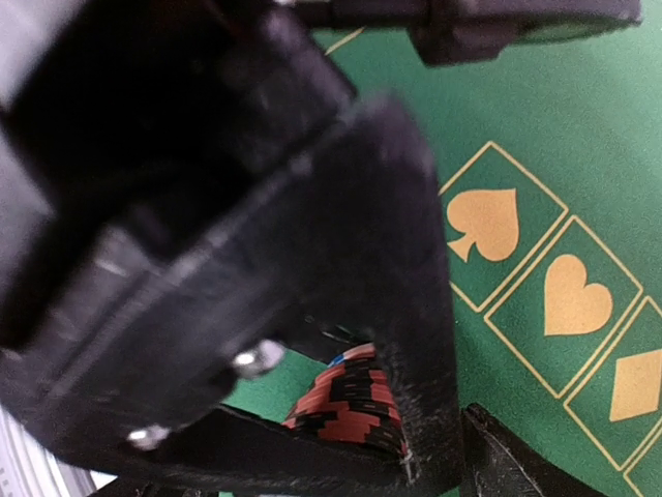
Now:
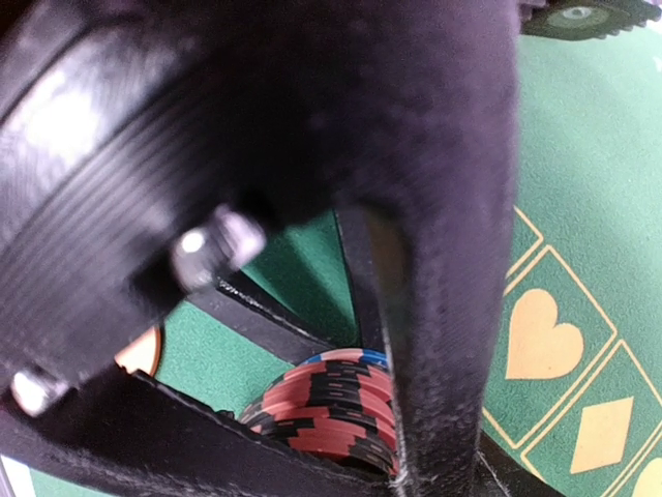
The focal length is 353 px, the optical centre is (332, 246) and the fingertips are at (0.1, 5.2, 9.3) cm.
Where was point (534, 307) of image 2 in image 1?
[564, 270]
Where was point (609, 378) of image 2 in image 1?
[639, 332]
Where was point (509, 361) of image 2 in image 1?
[546, 319]
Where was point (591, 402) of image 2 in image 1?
[623, 354]
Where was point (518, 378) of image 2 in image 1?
[556, 334]
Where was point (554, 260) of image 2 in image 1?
[580, 228]
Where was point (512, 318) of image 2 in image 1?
[546, 281]
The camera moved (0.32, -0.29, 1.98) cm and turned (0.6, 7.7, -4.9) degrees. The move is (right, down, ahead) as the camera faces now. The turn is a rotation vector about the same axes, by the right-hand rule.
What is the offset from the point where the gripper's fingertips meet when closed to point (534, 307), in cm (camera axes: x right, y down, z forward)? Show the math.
In image 1: (564, 270)
Lens distortion: too large to triangulate
Depth by eye: about 10.1 cm
Right of the camera: about 6.6 cm
Down from the camera: about 2.0 cm
From the fingertips = (right, down, depth) - fingertips = (6.6, 2.0, 10.1) - (0.1, 5.2, 9.3) = (6.5, -3.2, 0.8) cm
Between the fingers? no
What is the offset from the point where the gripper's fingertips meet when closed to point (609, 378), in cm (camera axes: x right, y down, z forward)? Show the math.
In image 1: (639, 332)
Lens distortion: too large to triangulate
Depth by eye: about 9.0 cm
Right of the camera: about 9.6 cm
Down from the camera: about 4.5 cm
From the fingertips = (right, down, depth) - fingertips = (9.6, 4.5, 9.0) - (0.1, 5.2, 9.3) = (9.5, -0.7, -0.3) cm
Between the fingers? no
